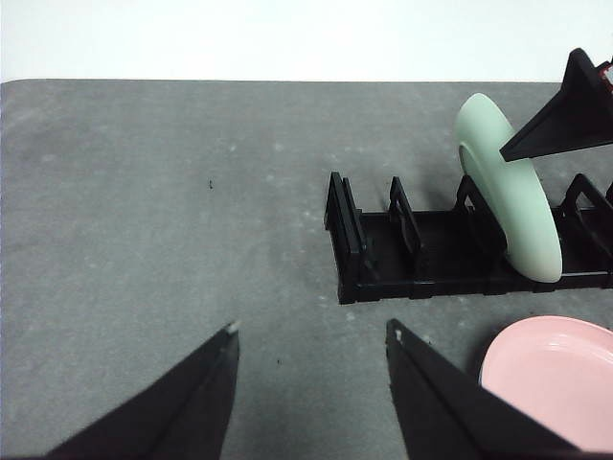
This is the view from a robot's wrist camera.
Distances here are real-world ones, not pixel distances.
Question: Say how far point (471, 340) is from point (158, 282).
Answer: 31.6 cm

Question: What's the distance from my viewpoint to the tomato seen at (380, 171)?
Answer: There isn't a tomato in this view.

Question: So how far away from us is the bare table seen at (145, 241) in this picture?
Answer: 47.9 cm

